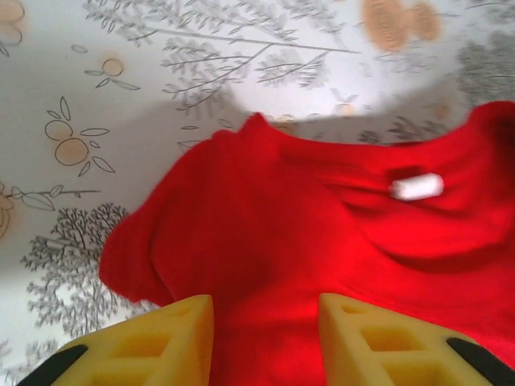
closer: the red cloth or the white neck tag:
The red cloth
width of the white neck tag in scene:
1.1 cm
